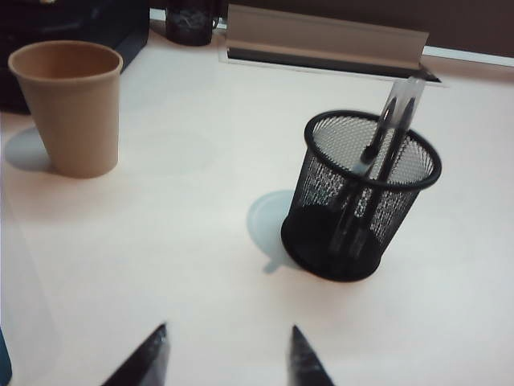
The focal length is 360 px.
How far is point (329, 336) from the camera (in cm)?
23.6
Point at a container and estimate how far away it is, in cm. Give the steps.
Position in the image: (361, 197)
Opposite edges: (297, 183), (408, 210)
Apparent size = √((408 - 297)² + (210 - 183)²) = 114 px
True size ≈ 7.5 cm
Depth = focal length · true size / apparent size = 360 · 7.5 / 114 = 23.7 cm
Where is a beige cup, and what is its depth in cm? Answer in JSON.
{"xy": [68, 105], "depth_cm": 26.1}
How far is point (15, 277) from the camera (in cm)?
23.2
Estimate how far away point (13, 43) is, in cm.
32.5
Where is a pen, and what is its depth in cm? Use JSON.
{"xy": [397, 138], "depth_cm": 25.8}
